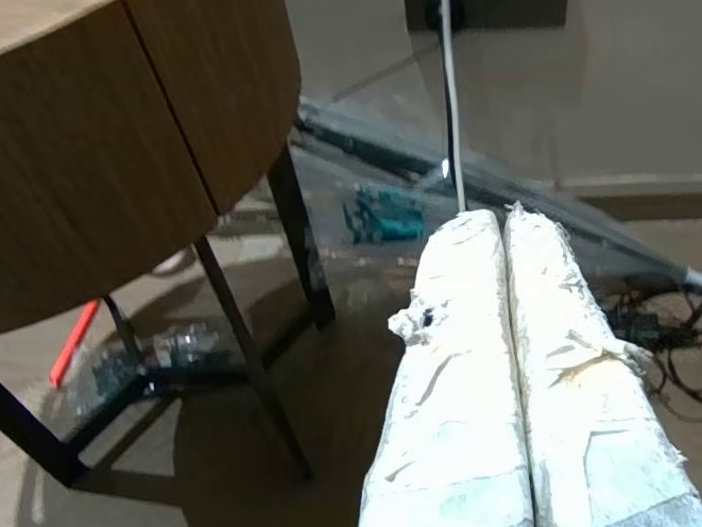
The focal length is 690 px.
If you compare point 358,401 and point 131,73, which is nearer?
point 131,73

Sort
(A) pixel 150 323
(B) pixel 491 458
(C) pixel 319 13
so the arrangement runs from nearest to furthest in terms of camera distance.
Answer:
(B) pixel 491 458 → (C) pixel 319 13 → (A) pixel 150 323

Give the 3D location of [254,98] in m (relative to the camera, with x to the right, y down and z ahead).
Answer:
(-0.057, -0.101, 0.429)

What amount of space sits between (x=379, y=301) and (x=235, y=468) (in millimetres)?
276

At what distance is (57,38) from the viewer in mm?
315

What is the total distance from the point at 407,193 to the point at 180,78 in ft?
1.577

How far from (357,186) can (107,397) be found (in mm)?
382

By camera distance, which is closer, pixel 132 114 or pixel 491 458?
pixel 491 458

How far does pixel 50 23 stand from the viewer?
31.2 cm

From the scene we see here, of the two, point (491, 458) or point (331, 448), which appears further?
point (331, 448)

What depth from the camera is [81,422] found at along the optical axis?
813mm

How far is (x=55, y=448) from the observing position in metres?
0.777

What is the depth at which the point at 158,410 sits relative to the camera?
867mm

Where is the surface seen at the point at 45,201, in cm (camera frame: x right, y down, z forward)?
(-14.9, -3.1, 35.8)

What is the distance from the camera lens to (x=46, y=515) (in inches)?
31.71

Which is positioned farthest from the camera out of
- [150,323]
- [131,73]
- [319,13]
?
[150,323]

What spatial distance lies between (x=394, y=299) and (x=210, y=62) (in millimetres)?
581

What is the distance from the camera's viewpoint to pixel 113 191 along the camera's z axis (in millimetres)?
376

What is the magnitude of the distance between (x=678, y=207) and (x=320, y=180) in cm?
49.8

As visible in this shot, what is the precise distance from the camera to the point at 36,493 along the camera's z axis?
826 millimetres

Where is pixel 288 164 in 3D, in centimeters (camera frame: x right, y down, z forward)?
(-6.1, -10.1, 71.3)

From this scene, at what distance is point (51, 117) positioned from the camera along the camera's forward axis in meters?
0.333

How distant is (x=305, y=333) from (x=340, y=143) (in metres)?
0.247
